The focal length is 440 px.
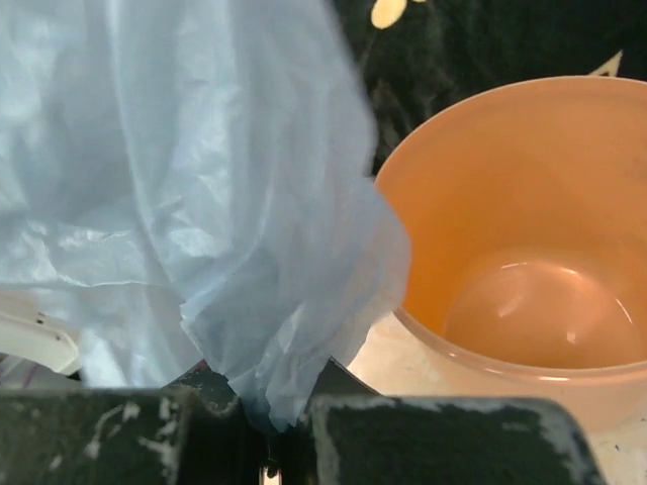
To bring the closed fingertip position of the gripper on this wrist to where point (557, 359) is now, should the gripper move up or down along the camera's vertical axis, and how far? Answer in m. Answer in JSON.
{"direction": "down", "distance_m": 0.099}

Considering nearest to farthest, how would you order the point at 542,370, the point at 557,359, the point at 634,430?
the point at 542,370
the point at 634,430
the point at 557,359

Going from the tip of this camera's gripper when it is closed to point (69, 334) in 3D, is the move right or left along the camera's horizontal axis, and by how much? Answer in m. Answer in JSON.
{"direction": "left", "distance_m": 0.283}

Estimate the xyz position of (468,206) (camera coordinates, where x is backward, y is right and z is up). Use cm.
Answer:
(-44.2, 14.1, 3.5)

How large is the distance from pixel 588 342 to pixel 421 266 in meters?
0.19

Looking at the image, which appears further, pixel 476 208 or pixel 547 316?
pixel 547 316

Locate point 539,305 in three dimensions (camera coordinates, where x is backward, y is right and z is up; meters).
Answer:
(-0.505, 0.238, -0.070)

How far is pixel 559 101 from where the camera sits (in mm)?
359

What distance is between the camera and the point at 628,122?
0.34 metres

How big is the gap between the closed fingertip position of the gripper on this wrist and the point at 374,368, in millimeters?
410

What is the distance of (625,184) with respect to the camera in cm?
38.9

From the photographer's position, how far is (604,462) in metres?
0.41

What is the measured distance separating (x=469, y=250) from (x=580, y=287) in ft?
0.41

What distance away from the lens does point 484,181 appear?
425 millimetres

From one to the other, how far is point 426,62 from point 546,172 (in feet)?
0.65

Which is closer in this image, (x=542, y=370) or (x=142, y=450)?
(x=142, y=450)

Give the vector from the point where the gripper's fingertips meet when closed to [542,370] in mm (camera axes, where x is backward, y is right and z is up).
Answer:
(-96, 134, -47)

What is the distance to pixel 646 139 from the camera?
34.4cm

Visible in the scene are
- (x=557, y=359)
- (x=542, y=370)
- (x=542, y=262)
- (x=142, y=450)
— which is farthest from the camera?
(x=542, y=262)

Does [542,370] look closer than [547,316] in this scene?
Yes

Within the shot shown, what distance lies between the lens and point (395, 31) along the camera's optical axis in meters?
0.53

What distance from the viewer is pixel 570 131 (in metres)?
0.38

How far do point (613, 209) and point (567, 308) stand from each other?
0.12 metres

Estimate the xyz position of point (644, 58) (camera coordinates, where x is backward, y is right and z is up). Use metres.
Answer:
(-0.490, 0.337, 0.195)

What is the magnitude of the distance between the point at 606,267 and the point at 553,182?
0.412ft

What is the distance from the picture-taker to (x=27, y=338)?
1.510ft

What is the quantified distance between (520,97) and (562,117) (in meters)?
0.04
